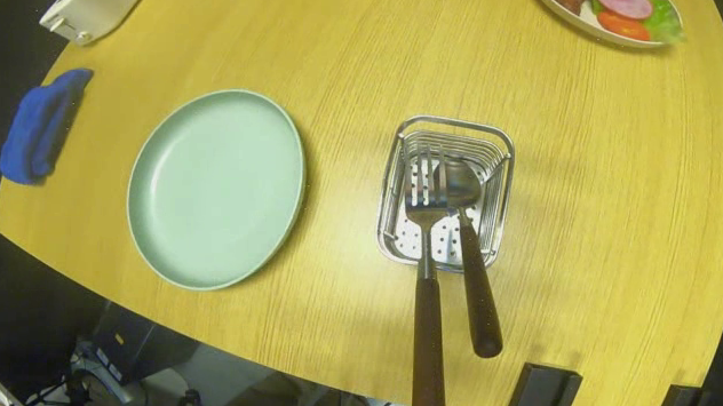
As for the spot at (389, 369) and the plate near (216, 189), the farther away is the plate near (216, 189).
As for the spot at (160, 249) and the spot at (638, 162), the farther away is the spot at (160, 249).
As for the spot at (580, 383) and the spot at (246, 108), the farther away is the spot at (246, 108).
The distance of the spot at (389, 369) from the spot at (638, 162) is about 33 cm.
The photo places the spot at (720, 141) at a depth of 26 cm.
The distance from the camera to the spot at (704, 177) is 26 cm.
